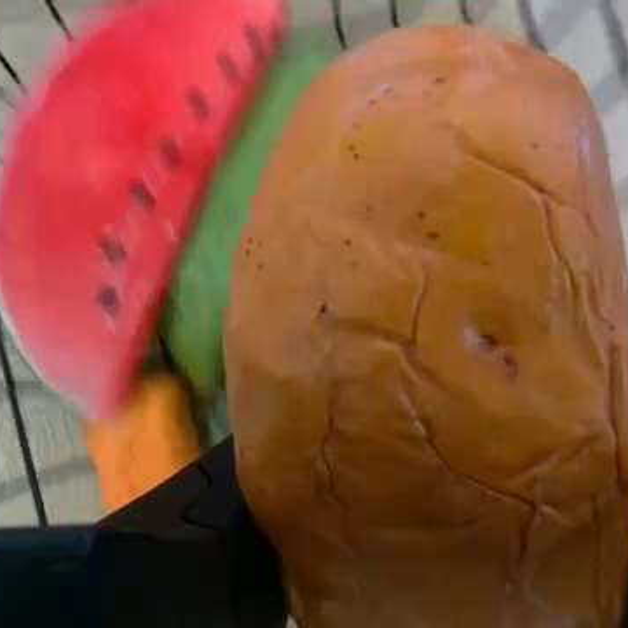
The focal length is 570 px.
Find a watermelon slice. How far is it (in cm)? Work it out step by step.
Location: (107, 192)
Opposite edges: (8, 132), (196, 213)
Size in the image = √((196 − 8)² + (213 − 132)²) = 205 px
True size ≈ 6.4 cm
Depth = focal length × true size ÷ size in the image = 570 × 6.4 ÷ 205 = 17.8 cm
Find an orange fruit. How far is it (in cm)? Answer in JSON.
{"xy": [438, 332], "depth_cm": 6.1}
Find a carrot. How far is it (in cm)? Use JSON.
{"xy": [149, 443], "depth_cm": 17.6}
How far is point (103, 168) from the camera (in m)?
0.172
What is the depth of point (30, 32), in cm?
22.5
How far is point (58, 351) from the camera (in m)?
0.163
